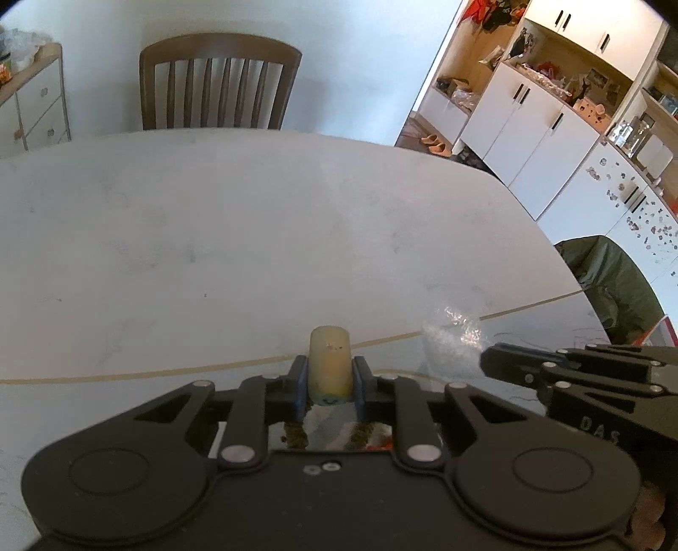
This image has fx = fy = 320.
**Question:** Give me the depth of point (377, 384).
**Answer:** 11.0 centimetres

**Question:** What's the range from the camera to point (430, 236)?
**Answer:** 33.2 centimetres

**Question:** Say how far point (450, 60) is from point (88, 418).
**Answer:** 319.6 centimetres

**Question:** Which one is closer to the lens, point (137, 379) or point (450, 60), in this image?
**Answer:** point (137, 379)

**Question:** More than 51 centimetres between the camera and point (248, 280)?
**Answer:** no

